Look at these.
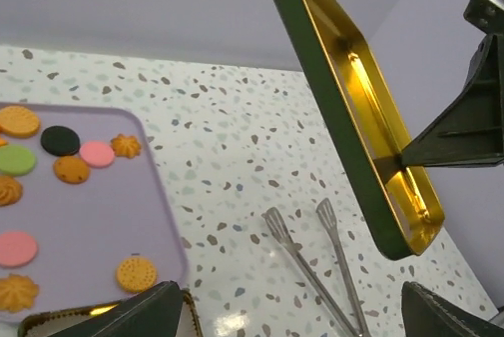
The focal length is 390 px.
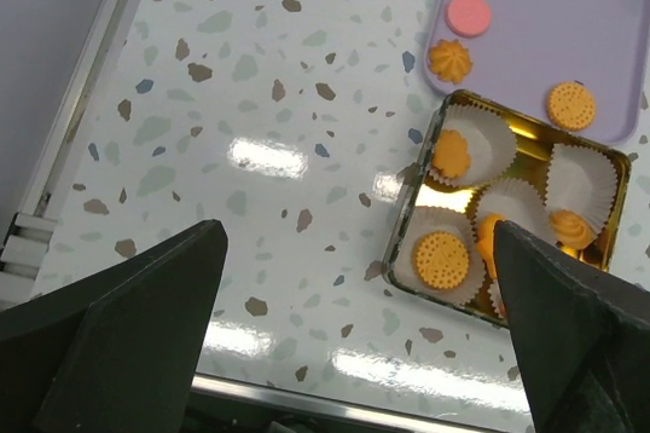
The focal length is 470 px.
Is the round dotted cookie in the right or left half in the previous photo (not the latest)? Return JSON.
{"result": "left"}
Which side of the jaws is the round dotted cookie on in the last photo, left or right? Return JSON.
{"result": "right"}
